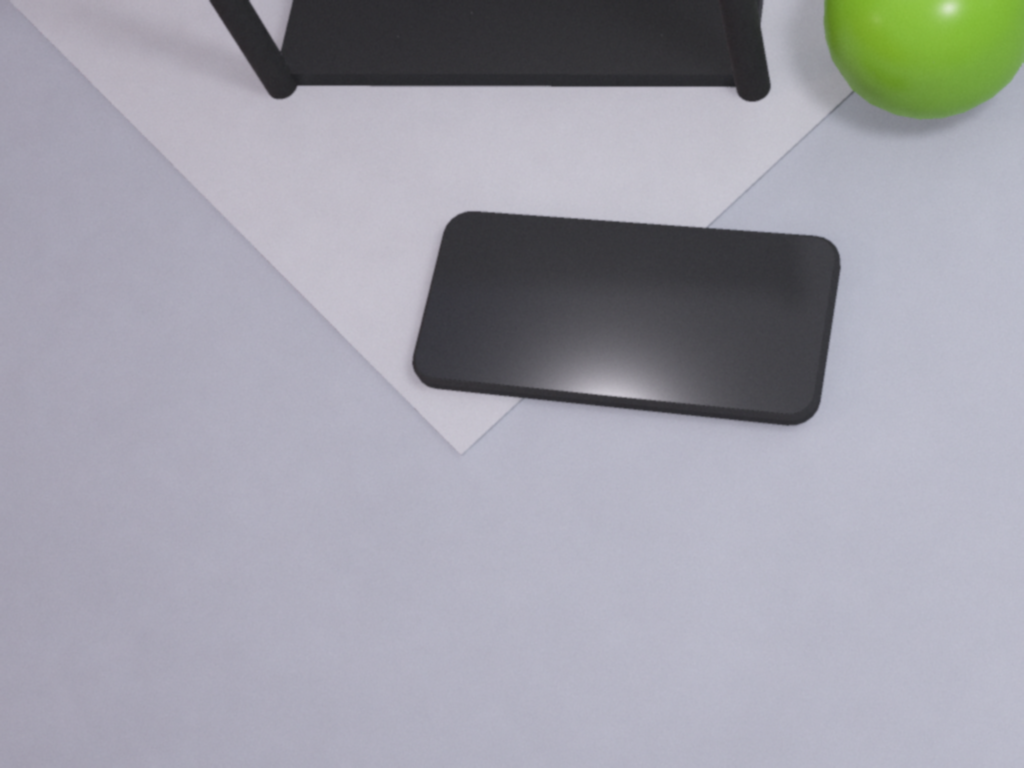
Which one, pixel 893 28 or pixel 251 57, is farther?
pixel 251 57

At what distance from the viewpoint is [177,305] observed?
714 mm

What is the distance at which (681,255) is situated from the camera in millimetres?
658

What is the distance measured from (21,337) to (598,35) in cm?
27.0

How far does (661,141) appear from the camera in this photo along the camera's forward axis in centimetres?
69.0

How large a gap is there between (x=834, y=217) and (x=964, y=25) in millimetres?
89

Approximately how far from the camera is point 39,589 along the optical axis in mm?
675

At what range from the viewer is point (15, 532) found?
0.69 metres

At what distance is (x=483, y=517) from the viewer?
0.65 metres

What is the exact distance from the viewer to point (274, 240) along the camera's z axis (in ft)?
2.34

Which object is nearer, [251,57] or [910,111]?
[910,111]

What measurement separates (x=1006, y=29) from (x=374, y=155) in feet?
0.84

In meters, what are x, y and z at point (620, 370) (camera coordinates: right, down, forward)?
(0.040, -0.005, 0.645)

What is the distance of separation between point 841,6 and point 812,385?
5.43 inches

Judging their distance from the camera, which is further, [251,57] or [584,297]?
[251,57]

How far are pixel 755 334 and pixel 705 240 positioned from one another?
1.76 inches

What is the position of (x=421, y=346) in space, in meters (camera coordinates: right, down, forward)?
(-0.035, -0.014, 0.668)

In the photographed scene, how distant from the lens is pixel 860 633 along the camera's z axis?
0.59m

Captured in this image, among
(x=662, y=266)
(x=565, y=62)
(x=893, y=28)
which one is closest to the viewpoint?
(x=893, y=28)

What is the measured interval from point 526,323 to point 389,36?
0.15 m

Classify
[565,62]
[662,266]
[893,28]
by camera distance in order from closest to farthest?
[893,28] < [662,266] < [565,62]

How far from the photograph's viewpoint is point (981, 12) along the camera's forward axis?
608 mm

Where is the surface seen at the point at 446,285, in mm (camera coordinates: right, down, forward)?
(-26, -38, 677)
